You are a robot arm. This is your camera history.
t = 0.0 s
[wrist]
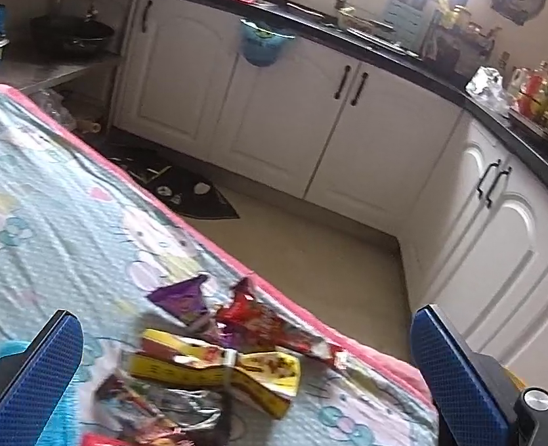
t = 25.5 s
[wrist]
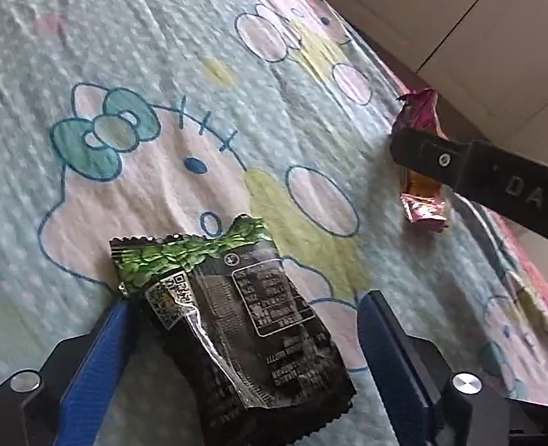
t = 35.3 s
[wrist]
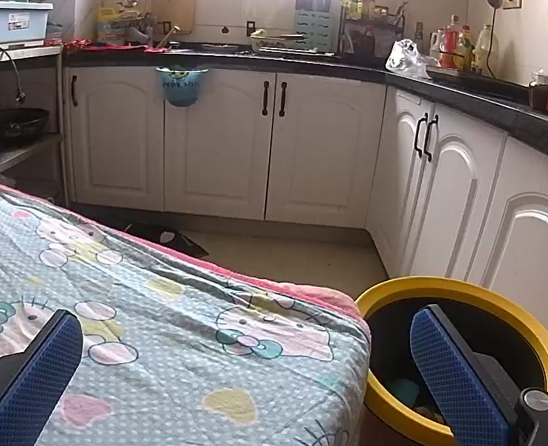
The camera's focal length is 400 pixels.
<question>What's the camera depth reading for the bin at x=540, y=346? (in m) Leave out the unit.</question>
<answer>0.39</answer>
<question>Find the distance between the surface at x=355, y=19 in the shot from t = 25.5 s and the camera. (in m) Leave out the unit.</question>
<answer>1.25</answer>
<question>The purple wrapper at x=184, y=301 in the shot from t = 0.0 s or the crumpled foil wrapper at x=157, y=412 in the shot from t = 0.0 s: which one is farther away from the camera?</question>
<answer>purple wrapper</answer>
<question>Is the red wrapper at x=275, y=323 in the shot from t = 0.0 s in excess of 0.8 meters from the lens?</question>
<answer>no</answer>
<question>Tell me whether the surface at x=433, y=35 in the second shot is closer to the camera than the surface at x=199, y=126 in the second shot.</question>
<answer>no</answer>
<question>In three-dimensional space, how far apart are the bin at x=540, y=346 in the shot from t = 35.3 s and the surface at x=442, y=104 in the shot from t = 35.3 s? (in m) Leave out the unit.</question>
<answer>0.71</answer>
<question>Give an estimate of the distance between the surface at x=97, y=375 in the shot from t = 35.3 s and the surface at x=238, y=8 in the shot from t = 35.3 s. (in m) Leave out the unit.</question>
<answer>1.92</answer>
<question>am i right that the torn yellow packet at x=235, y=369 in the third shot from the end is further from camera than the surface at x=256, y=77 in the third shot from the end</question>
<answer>no</answer>
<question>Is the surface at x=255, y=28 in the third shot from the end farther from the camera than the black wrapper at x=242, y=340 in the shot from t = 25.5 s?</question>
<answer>yes</answer>
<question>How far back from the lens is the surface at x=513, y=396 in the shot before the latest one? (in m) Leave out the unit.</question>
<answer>0.17</answer>
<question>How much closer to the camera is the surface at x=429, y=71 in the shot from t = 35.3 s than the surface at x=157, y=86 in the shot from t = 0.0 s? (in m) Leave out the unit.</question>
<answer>0.29</answer>
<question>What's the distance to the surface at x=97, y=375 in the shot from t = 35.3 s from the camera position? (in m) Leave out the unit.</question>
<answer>0.25</answer>
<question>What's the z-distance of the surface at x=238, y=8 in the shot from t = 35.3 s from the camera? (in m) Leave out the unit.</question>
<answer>1.78</answer>
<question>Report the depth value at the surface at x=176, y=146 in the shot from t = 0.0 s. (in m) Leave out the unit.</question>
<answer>1.56</answer>
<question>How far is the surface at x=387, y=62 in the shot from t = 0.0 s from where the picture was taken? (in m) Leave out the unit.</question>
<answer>1.28</answer>
